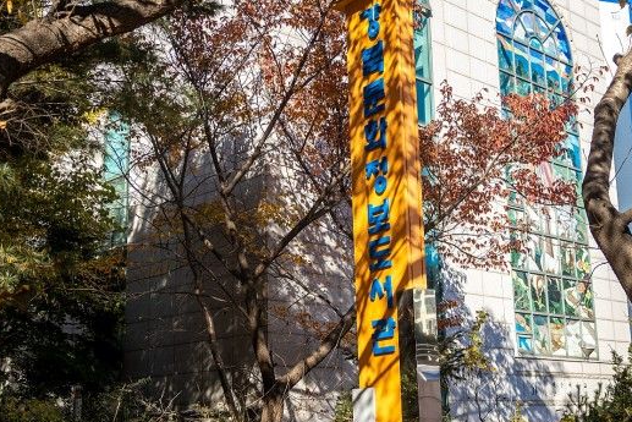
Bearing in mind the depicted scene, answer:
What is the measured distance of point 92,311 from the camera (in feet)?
57.3

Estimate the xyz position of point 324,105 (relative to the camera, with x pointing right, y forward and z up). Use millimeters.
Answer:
(136, 13411, 1648)

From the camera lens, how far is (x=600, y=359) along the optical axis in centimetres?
2160

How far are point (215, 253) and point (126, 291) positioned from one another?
5384 mm

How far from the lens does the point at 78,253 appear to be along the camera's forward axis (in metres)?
12.9

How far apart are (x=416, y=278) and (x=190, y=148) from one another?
22.2 feet

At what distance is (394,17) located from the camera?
8828 mm

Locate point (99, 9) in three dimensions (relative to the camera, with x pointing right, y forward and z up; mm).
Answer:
(-1395, 5565, 1302)

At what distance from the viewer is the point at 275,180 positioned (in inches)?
610

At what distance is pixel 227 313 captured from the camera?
51.6 feet

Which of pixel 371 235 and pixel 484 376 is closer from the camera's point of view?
pixel 371 235

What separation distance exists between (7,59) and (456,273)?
14.0 m

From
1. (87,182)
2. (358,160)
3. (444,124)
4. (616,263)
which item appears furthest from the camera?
(444,124)

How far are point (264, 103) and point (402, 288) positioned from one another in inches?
305

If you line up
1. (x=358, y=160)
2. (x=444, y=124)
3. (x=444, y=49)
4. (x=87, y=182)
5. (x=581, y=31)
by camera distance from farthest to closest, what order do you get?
(x=581, y=31), (x=444, y=49), (x=444, y=124), (x=87, y=182), (x=358, y=160)

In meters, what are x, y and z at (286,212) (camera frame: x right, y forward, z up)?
(-0.50, 14.71, -0.02)

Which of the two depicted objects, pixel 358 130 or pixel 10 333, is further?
pixel 10 333

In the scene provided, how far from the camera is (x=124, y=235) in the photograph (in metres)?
18.0

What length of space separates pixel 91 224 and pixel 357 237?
19.6 feet

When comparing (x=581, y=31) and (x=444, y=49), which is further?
(x=581, y=31)

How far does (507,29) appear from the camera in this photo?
21407 millimetres

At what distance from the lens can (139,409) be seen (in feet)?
50.6

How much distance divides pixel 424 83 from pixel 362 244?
415 inches
